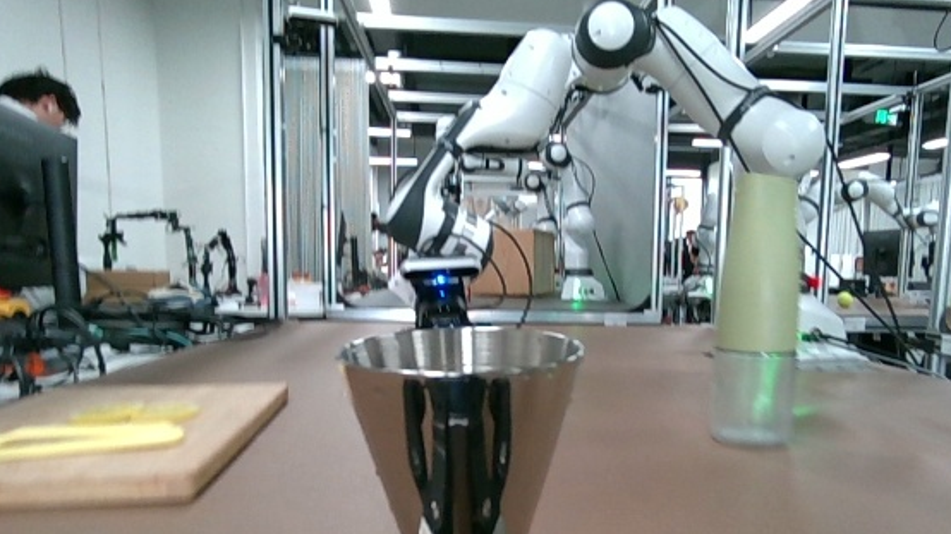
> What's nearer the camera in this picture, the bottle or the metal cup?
the metal cup
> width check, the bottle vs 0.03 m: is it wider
yes
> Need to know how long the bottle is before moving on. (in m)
~0.229 m
